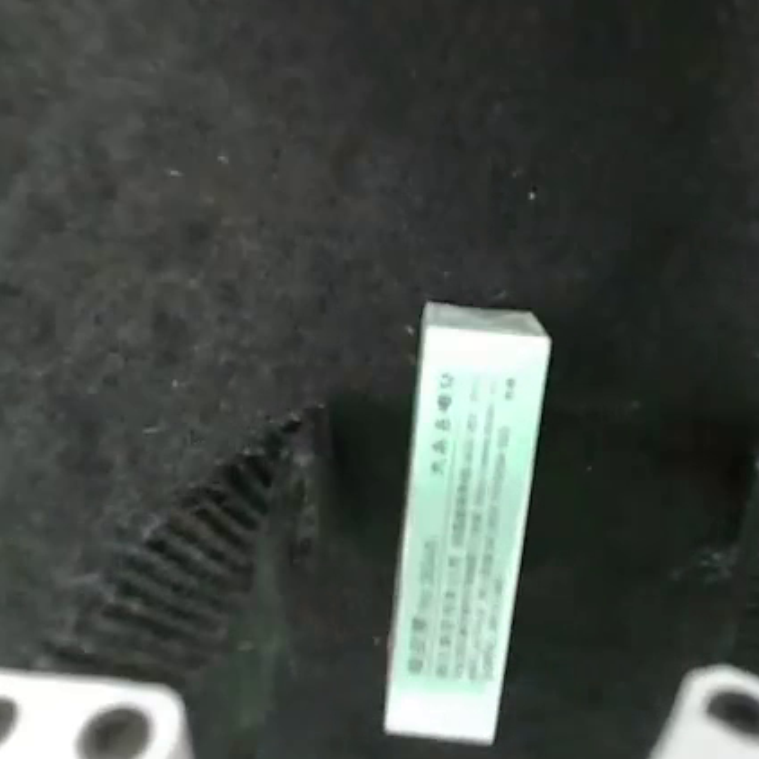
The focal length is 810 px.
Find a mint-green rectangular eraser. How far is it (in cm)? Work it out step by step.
Location: (464, 526)
Opposite edges: (403, 518), (524, 530)
Span in pixels = sqrt((524 - 403)^2 + (530 - 518)^2) = 122 px
True span: about 1.7 cm
Distance = focal length * true span / span in pixels = 810 * 1.7 / 122 = 11.3 cm
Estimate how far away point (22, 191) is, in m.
0.13
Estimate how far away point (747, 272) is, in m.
0.12
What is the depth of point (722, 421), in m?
0.13
